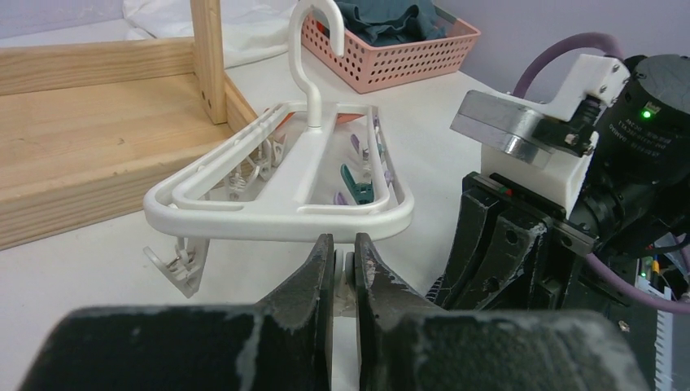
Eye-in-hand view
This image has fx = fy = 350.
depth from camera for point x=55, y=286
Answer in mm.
281 mm.
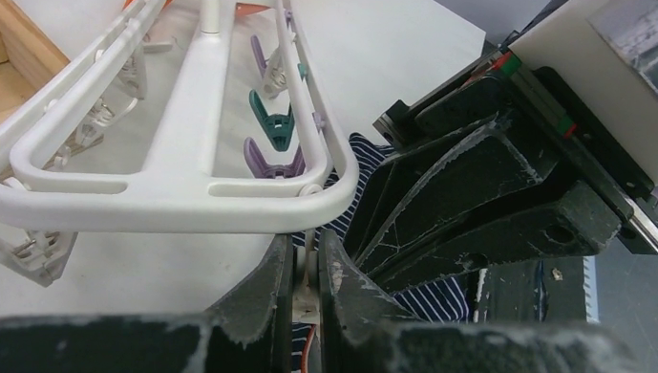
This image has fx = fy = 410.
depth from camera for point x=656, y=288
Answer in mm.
453 mm.
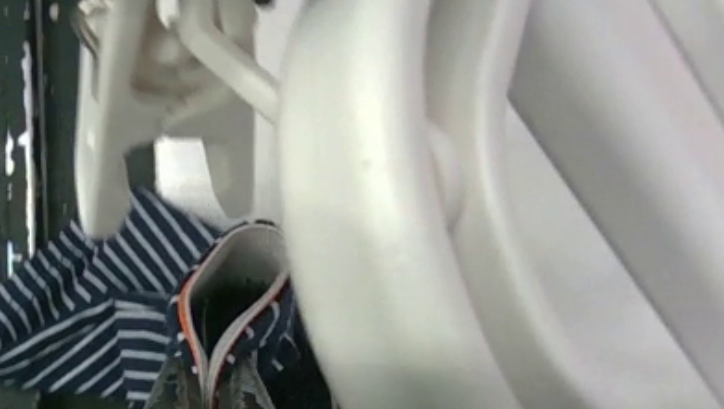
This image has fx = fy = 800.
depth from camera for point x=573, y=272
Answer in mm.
310 mm.
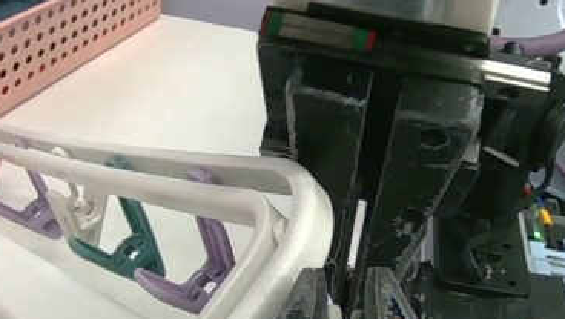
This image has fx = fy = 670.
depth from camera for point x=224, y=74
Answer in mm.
686 mm.
